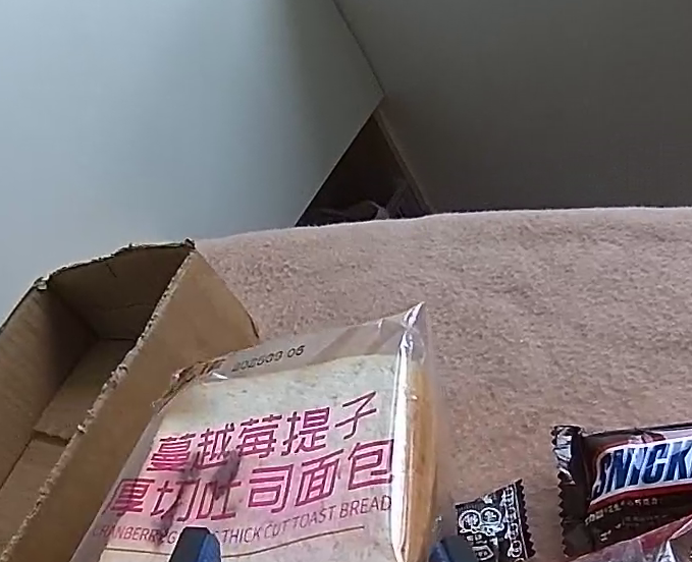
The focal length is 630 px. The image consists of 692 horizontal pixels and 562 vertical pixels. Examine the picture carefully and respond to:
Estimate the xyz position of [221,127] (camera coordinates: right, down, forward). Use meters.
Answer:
(-0.119, -0.153, 0.597)

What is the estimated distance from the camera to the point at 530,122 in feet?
2.444

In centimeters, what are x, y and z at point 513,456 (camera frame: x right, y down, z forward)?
(5.8, 5.9, 20.6)

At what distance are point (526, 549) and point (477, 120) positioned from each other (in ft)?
2.232

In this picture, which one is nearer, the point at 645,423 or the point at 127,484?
the point at 127,484

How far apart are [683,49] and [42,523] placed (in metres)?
0.699

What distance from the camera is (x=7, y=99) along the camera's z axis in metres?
0.418

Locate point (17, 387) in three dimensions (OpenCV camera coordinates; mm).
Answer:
(-208, 61, 355)

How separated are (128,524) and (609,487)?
5.23 inches

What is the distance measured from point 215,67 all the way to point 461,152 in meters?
0.369

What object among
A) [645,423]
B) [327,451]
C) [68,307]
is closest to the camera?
[327,451]

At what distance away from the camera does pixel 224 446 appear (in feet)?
0.470

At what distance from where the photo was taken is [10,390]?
1.154 feet

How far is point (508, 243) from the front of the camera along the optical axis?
0.287 metres

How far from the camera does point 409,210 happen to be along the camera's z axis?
91.3cm

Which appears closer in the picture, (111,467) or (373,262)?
(111,467)

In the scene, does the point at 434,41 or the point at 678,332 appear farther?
the point at 434,41

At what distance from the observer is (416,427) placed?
0.419ft

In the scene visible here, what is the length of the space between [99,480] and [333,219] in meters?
0.653

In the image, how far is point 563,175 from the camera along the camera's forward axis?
778 millimetres

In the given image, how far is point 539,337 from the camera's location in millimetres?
239

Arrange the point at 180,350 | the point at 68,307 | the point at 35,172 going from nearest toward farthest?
the point at 180,350, the point at 68,307, the point at 35,172

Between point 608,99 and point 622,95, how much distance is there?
0.059 feet
